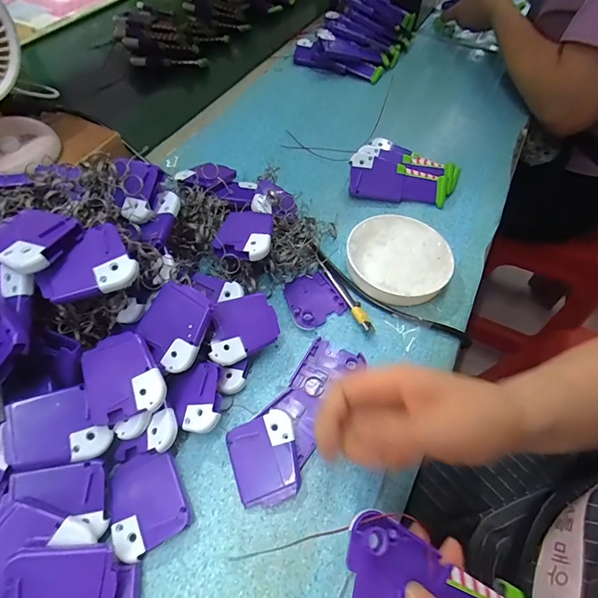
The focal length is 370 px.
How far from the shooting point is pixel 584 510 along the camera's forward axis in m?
0.27

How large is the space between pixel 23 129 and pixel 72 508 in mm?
367

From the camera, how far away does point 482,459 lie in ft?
0.71

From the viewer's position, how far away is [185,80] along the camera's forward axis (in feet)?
2.21

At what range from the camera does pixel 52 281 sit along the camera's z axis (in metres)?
0.26

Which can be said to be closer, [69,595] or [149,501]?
[69,595]

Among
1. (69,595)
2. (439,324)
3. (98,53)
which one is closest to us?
(69,595)

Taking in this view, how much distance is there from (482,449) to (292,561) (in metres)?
0.15

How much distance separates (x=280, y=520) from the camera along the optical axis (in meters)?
0.27

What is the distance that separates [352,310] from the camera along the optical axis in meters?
0.36

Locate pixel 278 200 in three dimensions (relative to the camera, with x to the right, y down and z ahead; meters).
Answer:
(-0.022, -0.105, 0.402)

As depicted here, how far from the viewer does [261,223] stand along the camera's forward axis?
36.6 centimetres

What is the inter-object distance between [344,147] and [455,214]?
174 mm

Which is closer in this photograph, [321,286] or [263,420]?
[263,420]

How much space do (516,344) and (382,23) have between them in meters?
0.80

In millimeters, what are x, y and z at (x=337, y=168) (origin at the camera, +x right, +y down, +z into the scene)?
(51, -171, 491)

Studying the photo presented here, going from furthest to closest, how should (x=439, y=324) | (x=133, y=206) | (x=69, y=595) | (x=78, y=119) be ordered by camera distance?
(x=78, y=119)
(x=439, y=324)
(x=133, y=206)
(x=69, y=595)

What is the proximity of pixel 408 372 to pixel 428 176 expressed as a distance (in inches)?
12.12

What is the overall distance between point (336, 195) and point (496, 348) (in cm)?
75.1

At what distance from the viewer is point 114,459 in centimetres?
28.0

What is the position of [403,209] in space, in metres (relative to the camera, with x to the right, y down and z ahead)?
(0.127, -0.109, 0.455)

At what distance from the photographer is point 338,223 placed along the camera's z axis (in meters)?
0.43
